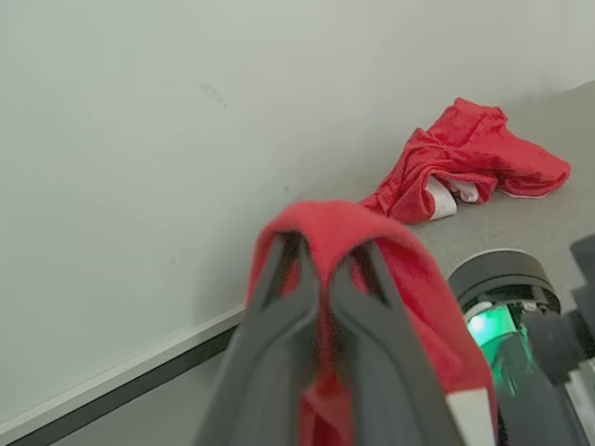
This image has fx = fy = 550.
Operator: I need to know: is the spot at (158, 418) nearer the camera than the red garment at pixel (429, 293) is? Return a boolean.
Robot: false
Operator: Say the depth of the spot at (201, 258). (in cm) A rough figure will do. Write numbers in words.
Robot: eighty centimetres
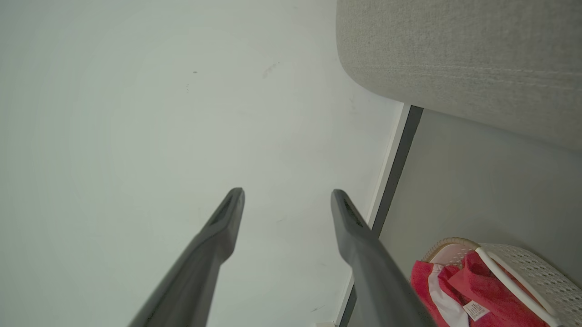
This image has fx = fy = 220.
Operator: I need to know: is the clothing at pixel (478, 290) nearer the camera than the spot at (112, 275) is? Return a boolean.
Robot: true
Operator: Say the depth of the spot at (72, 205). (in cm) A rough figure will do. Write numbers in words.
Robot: fifty-eight centimetres
